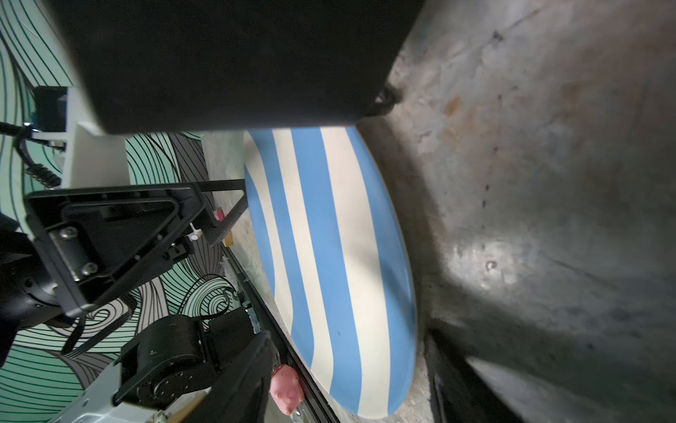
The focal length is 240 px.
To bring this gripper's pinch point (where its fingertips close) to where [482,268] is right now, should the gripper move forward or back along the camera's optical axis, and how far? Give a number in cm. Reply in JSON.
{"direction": "back", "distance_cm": 2.2}

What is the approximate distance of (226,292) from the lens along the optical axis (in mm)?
636

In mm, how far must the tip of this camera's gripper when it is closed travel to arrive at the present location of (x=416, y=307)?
32

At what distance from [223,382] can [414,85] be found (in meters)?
0.103

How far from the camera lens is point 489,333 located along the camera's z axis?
7.5 centimetres

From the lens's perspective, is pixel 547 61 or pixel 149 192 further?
pixel 149 192

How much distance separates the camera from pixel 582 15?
0.046 metres

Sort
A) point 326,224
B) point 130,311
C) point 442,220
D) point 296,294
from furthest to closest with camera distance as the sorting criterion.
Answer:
point 130,311 → point 296,294 → point 326,224 → point 442,220

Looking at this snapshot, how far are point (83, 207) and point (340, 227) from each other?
5.67 inches

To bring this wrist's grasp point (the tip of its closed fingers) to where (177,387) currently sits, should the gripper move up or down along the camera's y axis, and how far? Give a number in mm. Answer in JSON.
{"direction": "down", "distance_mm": 141}

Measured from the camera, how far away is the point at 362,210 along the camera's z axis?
10.1cm

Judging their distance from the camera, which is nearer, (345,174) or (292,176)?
(345,174)

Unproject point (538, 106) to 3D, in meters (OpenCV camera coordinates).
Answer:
(0.043, -0.022, 0.054)

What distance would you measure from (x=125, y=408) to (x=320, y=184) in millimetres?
331

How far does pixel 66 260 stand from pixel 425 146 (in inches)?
7.34

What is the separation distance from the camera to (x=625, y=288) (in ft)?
0.161

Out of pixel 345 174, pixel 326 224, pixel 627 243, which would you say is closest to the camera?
pixel 627 243

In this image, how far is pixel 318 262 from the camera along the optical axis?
14.4 centimetres

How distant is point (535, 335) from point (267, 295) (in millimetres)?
301

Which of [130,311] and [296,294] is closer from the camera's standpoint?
[296,294]

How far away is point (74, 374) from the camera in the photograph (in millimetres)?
493

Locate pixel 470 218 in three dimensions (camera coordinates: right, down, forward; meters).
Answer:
(0.037, 0.003, 0.072)

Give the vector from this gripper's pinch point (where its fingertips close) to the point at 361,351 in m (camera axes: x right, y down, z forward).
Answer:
(0.008, 0.022, 0.035)

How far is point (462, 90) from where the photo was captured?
0.066 metres

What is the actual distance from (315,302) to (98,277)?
0.404 ft

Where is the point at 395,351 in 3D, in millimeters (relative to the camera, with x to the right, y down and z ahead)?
(21, 59, 104)

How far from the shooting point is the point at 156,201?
0.138m
